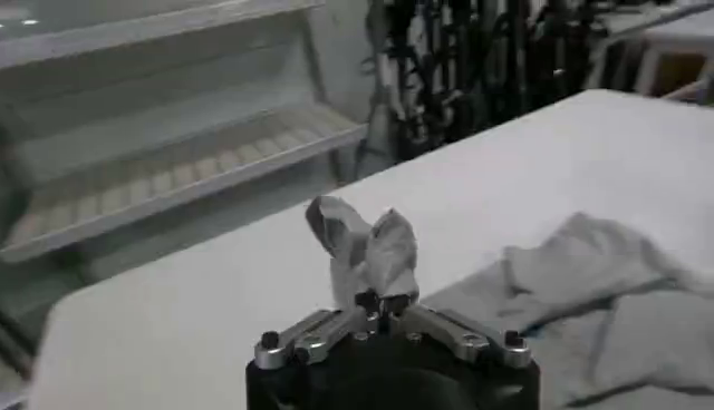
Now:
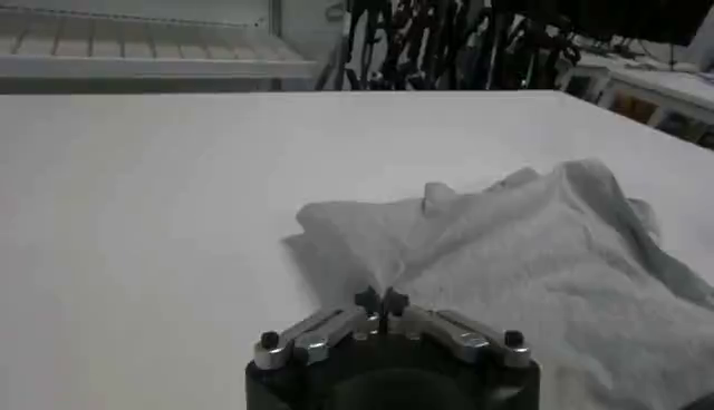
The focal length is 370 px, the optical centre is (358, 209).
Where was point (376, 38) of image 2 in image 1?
[410, 85]
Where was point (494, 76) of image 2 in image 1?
[526, 74]
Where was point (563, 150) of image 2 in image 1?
[609, 167]
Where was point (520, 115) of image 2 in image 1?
[561, 136]
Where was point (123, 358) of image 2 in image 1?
out of view
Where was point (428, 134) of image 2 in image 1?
[488, 187]
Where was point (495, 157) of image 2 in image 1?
[549, 195]
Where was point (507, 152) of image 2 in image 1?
[558, 186]
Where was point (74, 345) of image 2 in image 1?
out of view
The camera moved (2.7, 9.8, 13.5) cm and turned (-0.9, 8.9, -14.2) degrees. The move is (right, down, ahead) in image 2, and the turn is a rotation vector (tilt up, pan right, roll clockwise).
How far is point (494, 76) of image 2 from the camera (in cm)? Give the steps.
Same point in image 1: (526, 74)
Lens distortion: small
With the camera's turn undone = (526, 74) rotated by (0.9, -8.9, 14.2) degrees = (488, 112)
Shift in y = 112 - 76 = 36 px
Pixels from centre = 112 - 209 = -97 px
Depth = (focal length * move down - pixels from centre * move ahead) / shift = (370 * 9.8 - (-97) * 13.5) / 36 = (3626 - (-1309.5)) / 36 = 4935.5 / 36 = 137.1 cm
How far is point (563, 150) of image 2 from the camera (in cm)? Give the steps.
Same point in image 1: (609, 167)
Lens distortion: small
With the camera's turn undone = (609, 167) rotated by (0.9, -8.9, 14.2) degrees = (536, 216)
Shift in y = 216 - 150 = 66 px
Pixels from centre = 216 - 209 = 7 px
Depth = (focal length * move down - pixels from centre * move ahead) / shift = (370 * 9.8 - 7 * 13.5) / 66 = (3626 - 94.5) / 66 = 3531.5 / 66 = 53.5 cm
